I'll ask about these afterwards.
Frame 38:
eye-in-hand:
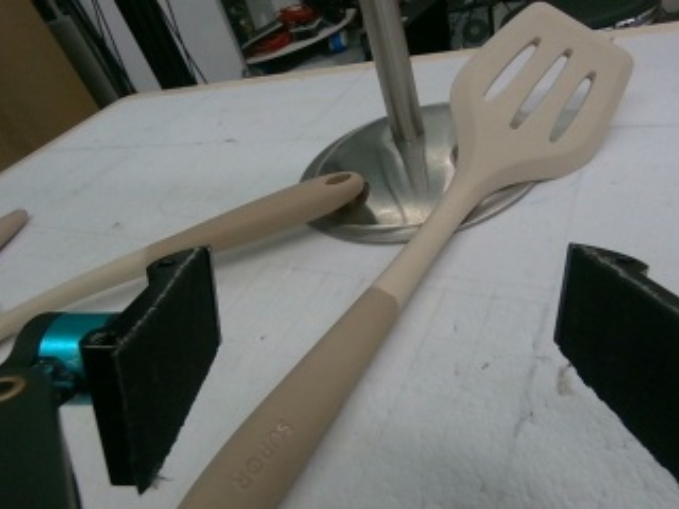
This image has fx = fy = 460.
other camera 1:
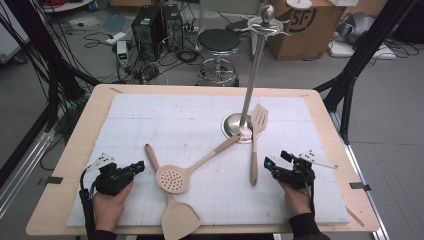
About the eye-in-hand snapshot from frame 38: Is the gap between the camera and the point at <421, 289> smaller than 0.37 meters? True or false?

true

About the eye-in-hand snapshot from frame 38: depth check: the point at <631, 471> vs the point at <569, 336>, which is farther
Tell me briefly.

The point at <631, 471> lies farther out.

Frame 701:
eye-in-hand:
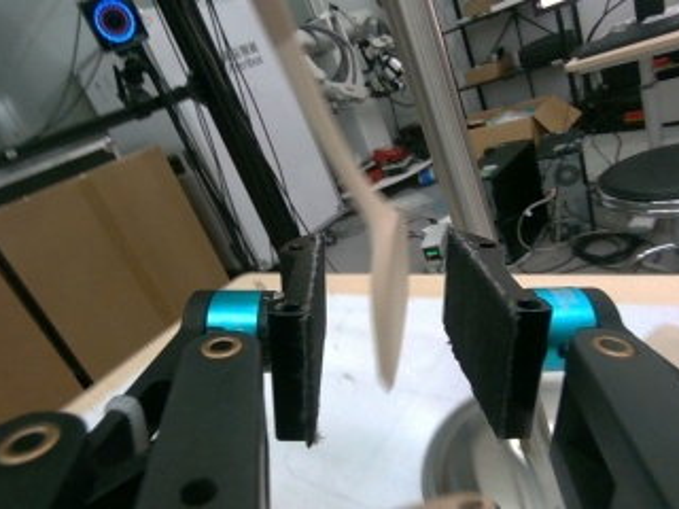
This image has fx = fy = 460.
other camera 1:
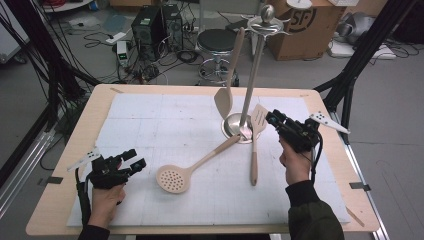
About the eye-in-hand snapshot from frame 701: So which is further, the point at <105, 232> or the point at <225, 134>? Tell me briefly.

Probably the point at <105, 232>.

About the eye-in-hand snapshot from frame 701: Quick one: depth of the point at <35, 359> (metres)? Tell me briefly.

1.694 meters or so.

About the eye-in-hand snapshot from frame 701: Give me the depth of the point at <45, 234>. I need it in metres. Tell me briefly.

It's roughly 1.727 meters from the lens.

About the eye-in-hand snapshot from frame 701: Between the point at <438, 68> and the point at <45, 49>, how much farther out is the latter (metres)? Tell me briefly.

2.196 meters.

